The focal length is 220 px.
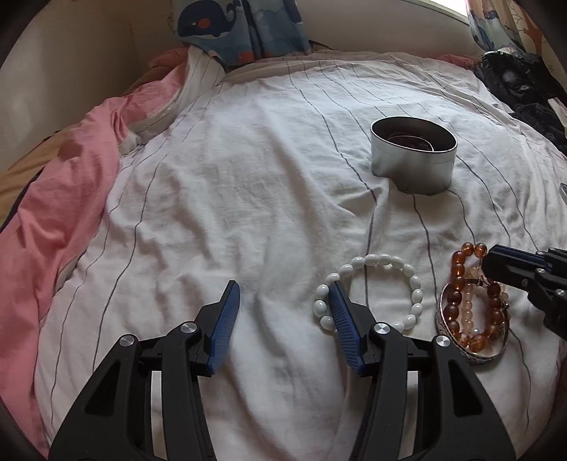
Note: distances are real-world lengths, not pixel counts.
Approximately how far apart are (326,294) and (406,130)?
22.1 cm

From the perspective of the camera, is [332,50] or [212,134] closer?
[212,134]

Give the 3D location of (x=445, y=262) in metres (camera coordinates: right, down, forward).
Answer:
(0.121, 0.023, 0.127)

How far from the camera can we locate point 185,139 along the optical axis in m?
0.327

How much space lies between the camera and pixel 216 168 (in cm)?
22.6

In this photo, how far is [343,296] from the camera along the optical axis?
0.102 metres

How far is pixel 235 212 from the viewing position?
181 millimetres

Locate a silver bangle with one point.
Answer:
[474,359]

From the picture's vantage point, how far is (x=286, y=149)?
0.216 meters

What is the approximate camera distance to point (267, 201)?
181mm

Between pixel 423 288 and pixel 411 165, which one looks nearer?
pixel 423 288

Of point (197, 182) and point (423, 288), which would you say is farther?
point (197, 182)

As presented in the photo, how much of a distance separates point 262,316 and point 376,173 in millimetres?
177

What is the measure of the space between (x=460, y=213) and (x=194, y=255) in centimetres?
23.4

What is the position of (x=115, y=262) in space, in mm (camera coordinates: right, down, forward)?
(-165, 31, 170)

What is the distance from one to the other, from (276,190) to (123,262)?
0.533ft

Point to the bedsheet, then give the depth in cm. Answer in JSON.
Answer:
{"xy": [248, 213], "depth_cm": 17.8}

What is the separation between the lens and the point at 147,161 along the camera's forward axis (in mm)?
278

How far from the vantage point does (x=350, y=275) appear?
5.12 inches
